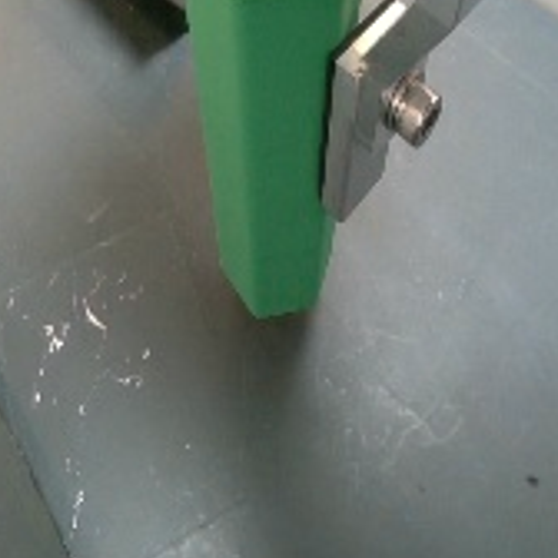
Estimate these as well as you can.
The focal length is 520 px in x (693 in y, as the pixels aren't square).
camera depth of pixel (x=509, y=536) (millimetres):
172
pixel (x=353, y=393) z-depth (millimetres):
189
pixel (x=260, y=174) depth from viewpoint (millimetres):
140
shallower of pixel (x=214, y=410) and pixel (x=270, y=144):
pixel (x=270, y=144)
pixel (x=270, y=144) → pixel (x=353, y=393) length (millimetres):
85
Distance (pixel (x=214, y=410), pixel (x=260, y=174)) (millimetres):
76
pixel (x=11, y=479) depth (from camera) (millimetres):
163
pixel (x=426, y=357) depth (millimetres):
195
